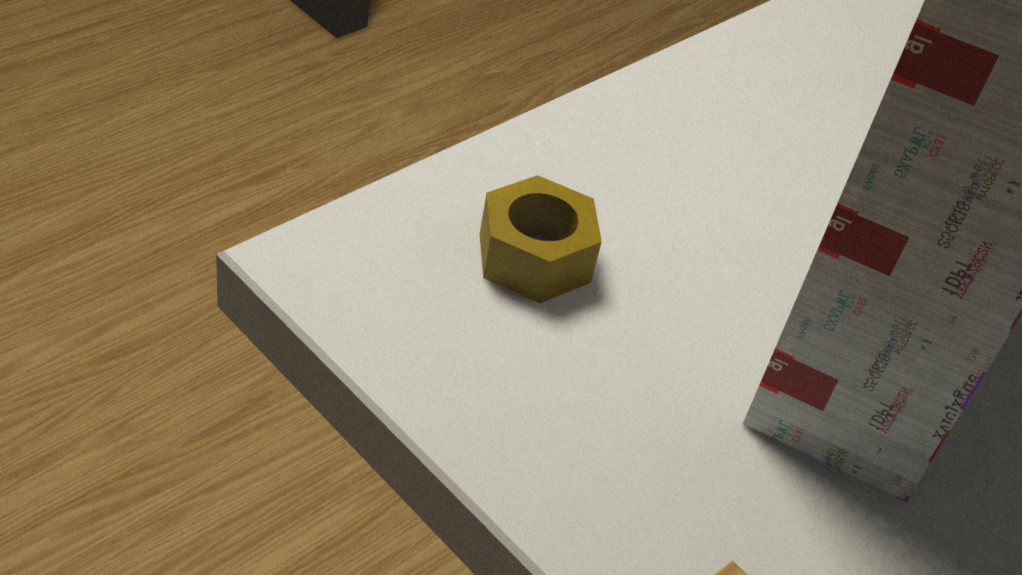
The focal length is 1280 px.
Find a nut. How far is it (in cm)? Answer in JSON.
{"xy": [548, 220], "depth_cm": 45.9}
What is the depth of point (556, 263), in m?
0.430
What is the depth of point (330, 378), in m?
0.412
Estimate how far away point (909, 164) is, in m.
0.330
